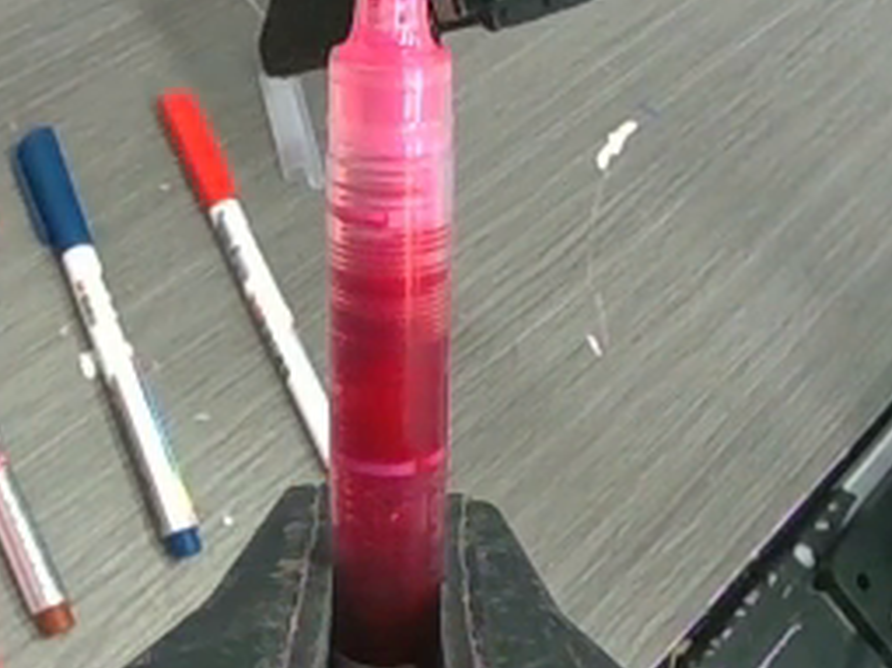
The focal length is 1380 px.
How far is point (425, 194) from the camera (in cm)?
10.3
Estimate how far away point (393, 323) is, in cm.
10.6
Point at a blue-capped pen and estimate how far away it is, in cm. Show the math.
Pixel: (57, 211)
Opposite edges: (28, 132), (183, 552)
Apparent span = √((183 - 28)² + (552 - 132)²) = 448 px
True span ≈ 13.9 cm
Distance = focal length · true span / apparent span = 1380 · 13.9 / 448 = 42.8 cm
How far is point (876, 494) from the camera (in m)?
0.528
